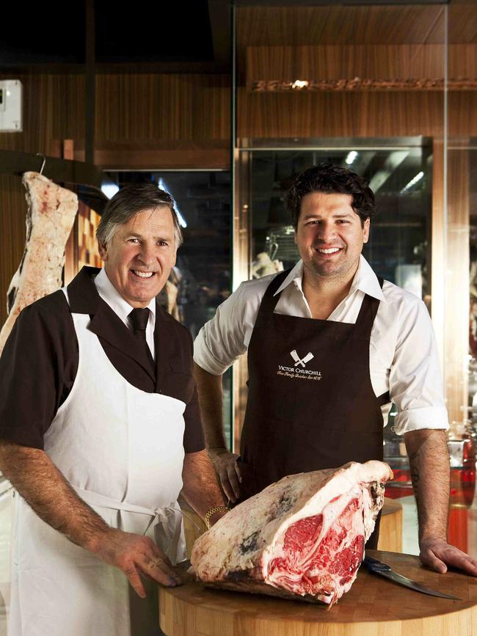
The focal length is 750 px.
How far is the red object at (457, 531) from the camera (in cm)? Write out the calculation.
Opposite edges: (463, 505), (462, 551)
Actual span ≈ 19.5 cm
Apparent span = √((463 - 462)² + (551 - 505)²) = 46 px
Depth = focal length · actual span / apparent span = 750 · 19.5 / 46 = 317.9 cm
